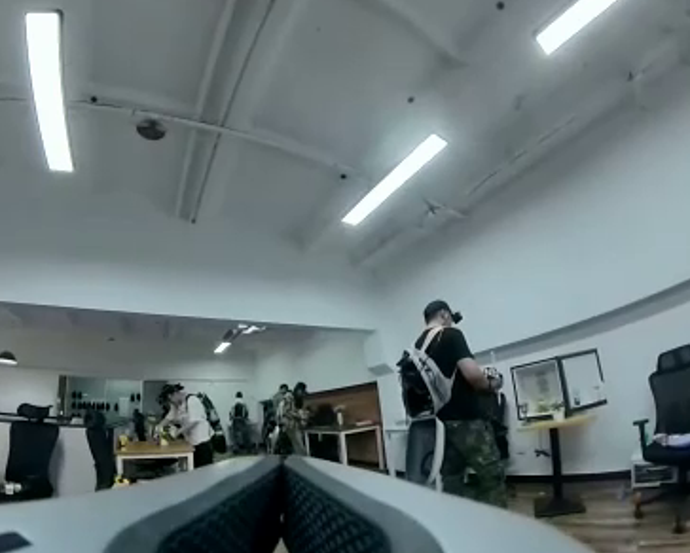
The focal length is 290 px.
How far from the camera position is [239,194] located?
3.138 meters

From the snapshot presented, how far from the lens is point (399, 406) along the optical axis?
386.2 cm

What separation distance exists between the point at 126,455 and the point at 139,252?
2.138 meters

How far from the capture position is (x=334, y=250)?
14.244ft

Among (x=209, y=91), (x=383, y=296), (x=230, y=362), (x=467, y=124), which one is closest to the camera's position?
(x=209, y=91)

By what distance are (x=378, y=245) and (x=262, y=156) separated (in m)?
1.997

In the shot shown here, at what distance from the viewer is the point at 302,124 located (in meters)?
2.511

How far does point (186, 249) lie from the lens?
3002 millimetres

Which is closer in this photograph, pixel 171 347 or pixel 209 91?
pixel 209 91

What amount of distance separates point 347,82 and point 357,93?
13.9 cm

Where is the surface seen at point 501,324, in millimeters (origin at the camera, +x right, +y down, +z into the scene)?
(1719, 484, 3011)

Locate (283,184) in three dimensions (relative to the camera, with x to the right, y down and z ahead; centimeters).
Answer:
(-66.3, -104.3, 313.5)

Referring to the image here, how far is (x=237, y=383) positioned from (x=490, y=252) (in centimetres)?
531.2

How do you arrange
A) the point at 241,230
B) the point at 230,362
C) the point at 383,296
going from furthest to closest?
1. the point at 230,362
2. the point at 383,296
3. the point at 241,230

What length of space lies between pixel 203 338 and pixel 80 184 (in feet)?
13.321

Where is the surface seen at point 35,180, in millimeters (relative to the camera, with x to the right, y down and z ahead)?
(-3431, -1279, 2095)

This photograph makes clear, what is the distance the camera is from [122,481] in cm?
148.2

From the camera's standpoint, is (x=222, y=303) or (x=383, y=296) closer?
(x=222, y=303)

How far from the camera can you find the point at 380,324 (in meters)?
4.280

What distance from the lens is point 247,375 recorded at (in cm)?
584.2

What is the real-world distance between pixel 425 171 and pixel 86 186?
12.535 feet

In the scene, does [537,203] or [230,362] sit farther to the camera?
[230,362]

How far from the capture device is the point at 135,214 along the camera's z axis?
277.6 centimetres
